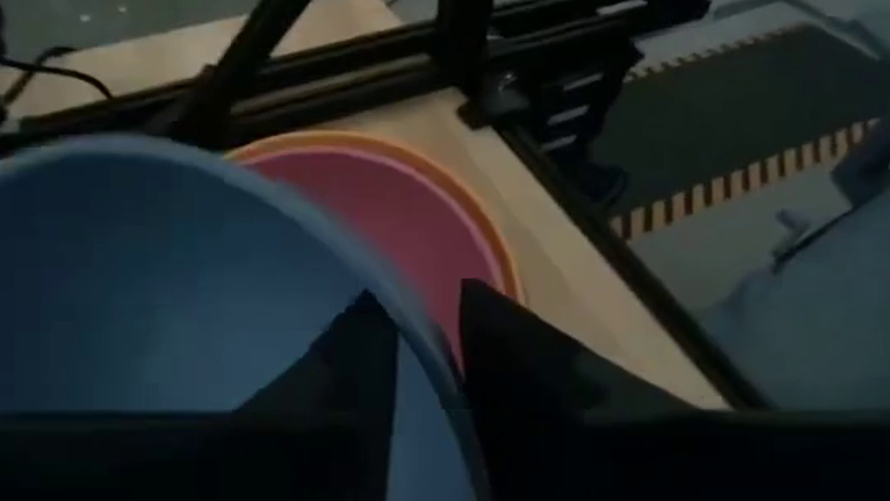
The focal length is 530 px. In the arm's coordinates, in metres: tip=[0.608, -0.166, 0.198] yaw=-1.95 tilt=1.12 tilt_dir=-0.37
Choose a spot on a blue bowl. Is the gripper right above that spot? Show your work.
Blue bowl: at (103, 305)
Where the gripper would land: below the picture
Offset right in the picture: about -0.085 m
Offset up in the picture: about 0.016 m
Picture right, in the arm's axes = (cos(yaw), sin(yaw)) = (cos(-1.95), sin(-1.95)) = (-0.370, -0.929)
Picture up, in the arm's axes = (-sin(yaw), cos(yaw)) = (0.929, -0.370)
Move = offset right * picture right + offset up * picture up = -0.085 * (-0.370, -0.929) + 0.016 * (0.929, -0.370) = (0.046, 0.073) m
New position = tip + move = (0.608, -0.166) + (0.046, 0.073) = (0.654, -0.093) m
Distance to move = sqrt(0.046^2 + 0.073^2) = 0.086 m
Lined up (within 0.02 m)? 0.086 >= 0.02, so no
